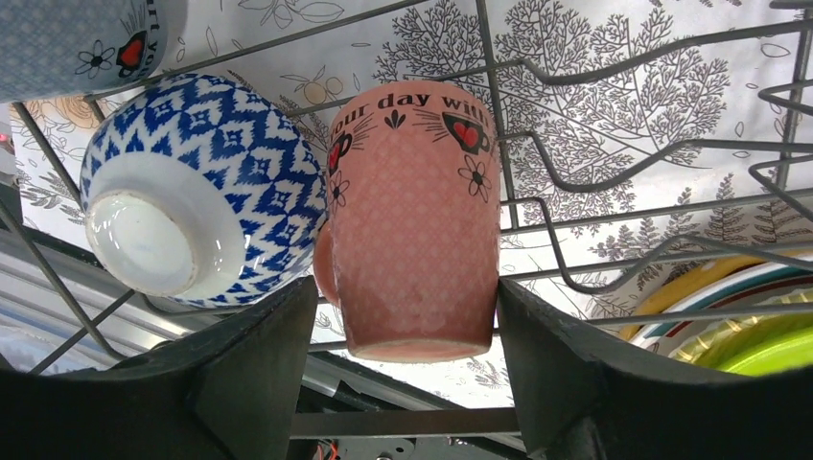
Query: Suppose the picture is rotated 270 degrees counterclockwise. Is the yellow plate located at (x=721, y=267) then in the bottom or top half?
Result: Bottom.
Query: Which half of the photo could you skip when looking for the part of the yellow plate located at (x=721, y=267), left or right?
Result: Left.
